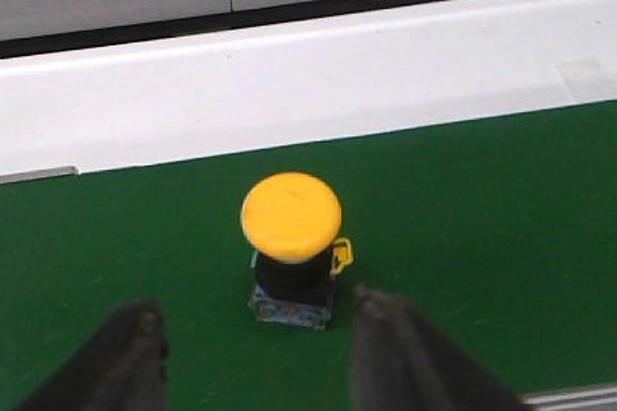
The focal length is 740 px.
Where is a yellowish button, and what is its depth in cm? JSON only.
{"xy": [290, 210], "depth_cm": 29.3}
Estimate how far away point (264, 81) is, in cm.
51.2
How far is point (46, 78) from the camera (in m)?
0.528
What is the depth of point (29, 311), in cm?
34.7
